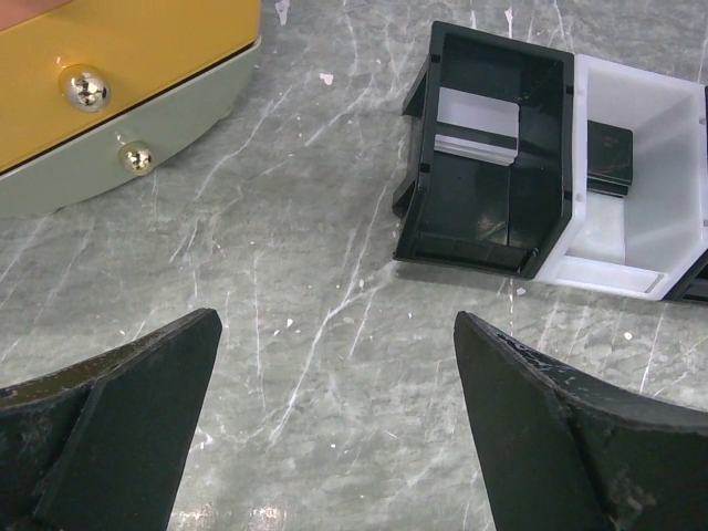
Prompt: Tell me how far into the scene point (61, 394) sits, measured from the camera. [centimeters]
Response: 7.5 cm

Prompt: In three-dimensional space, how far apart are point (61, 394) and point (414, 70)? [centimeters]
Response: 41.0 cm

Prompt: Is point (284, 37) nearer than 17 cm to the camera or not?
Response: No

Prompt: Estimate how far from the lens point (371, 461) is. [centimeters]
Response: 34.1 cm

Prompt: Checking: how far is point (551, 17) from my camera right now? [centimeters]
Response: 44.8 cm

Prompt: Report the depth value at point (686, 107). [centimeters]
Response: 36.5 cm

